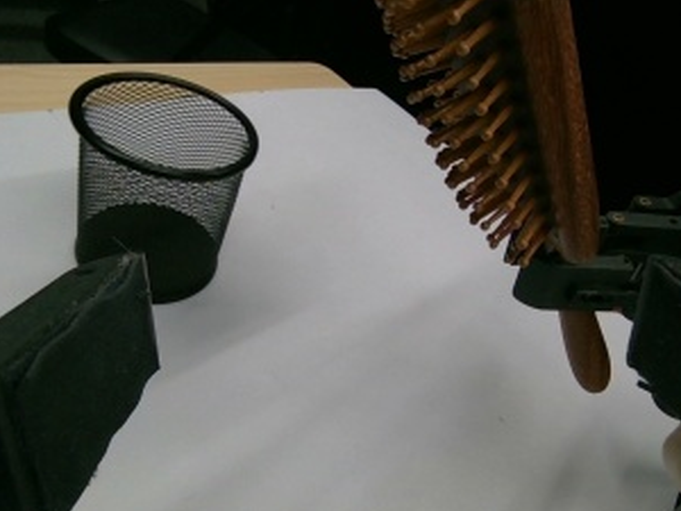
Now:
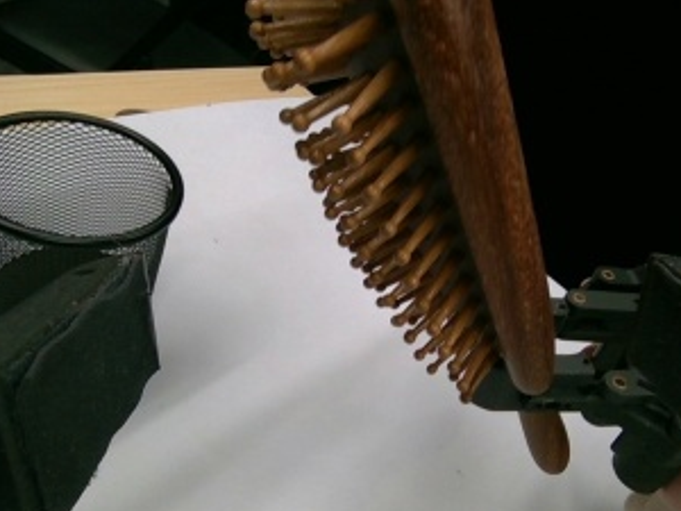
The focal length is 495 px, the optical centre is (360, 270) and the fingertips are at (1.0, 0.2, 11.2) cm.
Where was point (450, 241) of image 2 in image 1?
[521, 134]
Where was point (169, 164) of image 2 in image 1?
[245, 121]
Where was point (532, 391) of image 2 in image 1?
[579, 260]
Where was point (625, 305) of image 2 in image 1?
[661, 224]
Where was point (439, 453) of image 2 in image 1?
[483, 397]
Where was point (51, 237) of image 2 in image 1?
[154, 167]
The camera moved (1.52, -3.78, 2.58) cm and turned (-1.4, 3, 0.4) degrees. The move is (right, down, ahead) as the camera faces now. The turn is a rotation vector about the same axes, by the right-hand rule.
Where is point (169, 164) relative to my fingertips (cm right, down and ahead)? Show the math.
In image 1: (245, 121)
Lens distortion: small
With the camera's turn undone = (245, 121) rotated by (1.4, -3, -0.4) degrees = (215, 106)
Parallax in y = 106 − 164 = -58 px
Pixels from centre = 106 − 270 = -164 px
Depth = (focal length × move down − pixels from centre × move ahead) ÷ parallax = (495 × (-3.78) − (-164) × 2.58) ÷ (-58) = (-1871.1 − (-423.12)) ÷ (-58) = -1447.98 ÷ (-58) = 25.0 cm
Right of the camera ≈ -9.8 cm
Down from the camera ≈ -5.4 cm
From the fingertips = (right, down, depth) − fingertips = (-9.8, -5.4, 25.0) − (1.0, 0.2, 11.2) = (-10.8, -5.6, 13.8) cm
If I closed now, would that point be between the fingertips? no
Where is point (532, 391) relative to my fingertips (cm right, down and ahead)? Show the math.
In image 1: (579, 260)
Lens distortion: small
With the camera's turn undone = (579, 260) rotated by (1.4, -3, -0.4) degrees = (549, 247)
Parallax in y = 247 − 391 = -144 px
Pixels from centre = 247 − 270 = -23 px
Depth = (focal length × move down − pixels from centre × move ahead) ÷ parallax = (495 × (-3.78) − (-23) × 2.58) ÷ (-144) = (-1871.1 − (-59.34)) ÷ (-144) = -1811.76 ÷ (-144) = 12.6 cm
Right of the camera = (x − centre x) × depth ÷ focal length = (532 − 360) × 12.6 ÷ 495 = 4.4 cm
Down from the camera = (y − centre y) × depth ÷ focal length = (391 − 270) × 12.6 ÷ 495 = 3.1 cm
From the fingertips = (right, down, depth) − fingertips = (4.4, 3.1, 12.6) − (1.0, 0.2, 11.2) = (3.4, 2.9, 1.4) cm
If I closed now, would that point be between the fingertips? no
